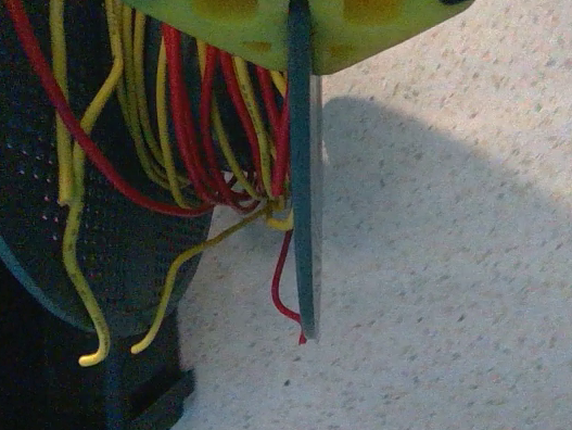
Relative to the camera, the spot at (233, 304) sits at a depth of 10.8 inches.
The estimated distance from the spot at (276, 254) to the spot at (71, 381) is 6.3 inches.
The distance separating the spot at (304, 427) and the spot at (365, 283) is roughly 3.9 inches.
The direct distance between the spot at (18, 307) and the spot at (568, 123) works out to 13.6 inches.
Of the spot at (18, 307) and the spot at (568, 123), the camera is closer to the spot at (568, 123).
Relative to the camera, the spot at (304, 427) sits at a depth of 10.5 inches.
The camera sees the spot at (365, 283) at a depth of 10.1 inches.
